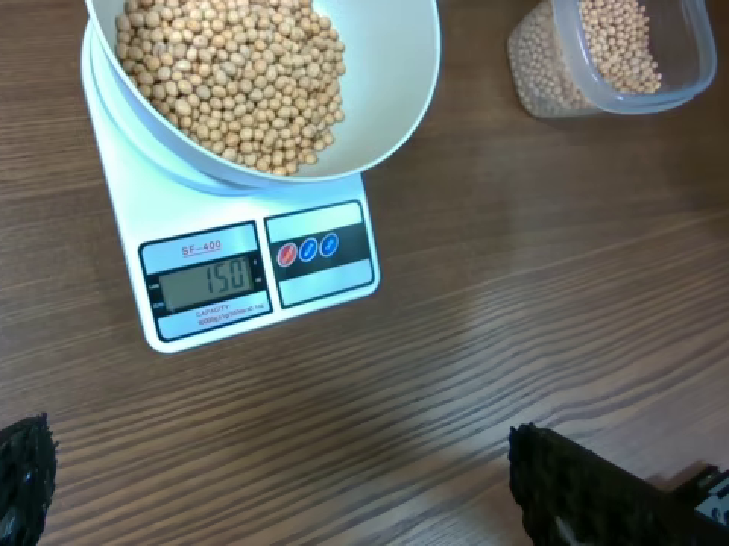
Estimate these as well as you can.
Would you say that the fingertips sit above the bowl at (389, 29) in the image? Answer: No
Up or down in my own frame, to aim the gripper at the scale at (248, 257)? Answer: Down
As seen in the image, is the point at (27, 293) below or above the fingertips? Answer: Above
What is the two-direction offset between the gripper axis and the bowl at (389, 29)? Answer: Right: 52 mm, up: 74 mm
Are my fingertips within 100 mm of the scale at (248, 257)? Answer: No
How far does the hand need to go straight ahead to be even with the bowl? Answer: Approximately 230 mm
